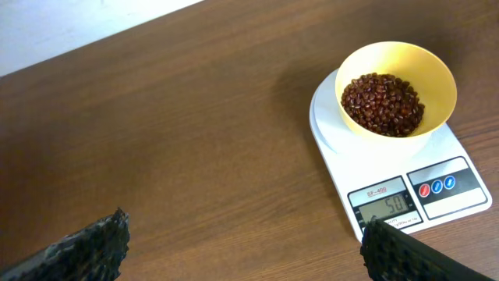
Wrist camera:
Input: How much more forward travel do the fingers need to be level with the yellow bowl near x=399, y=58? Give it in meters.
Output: Estimated 0.239 m.
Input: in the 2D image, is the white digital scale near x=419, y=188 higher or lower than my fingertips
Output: In the 2D image, the white digital scale near x=419, y=188 appears higher than the fingertips.
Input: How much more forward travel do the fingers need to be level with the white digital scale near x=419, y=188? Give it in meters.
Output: Estimated 0.166 m.
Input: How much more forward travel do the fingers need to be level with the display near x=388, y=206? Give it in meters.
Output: Estimated 0.157 m.
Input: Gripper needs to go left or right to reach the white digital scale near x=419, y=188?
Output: That's right.
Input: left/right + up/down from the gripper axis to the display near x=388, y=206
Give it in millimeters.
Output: The in-plane displacement from the gripper axis to the display near x=388, y=206 amounts to 161 mm to the right and 124 mm down.
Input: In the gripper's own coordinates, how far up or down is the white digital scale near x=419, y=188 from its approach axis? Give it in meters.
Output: It's 0.105 m down.
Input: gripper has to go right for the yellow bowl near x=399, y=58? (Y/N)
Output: Y.
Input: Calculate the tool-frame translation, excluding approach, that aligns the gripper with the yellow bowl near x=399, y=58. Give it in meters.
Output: You'd move 0.177 m to the right and 0.029 m up.
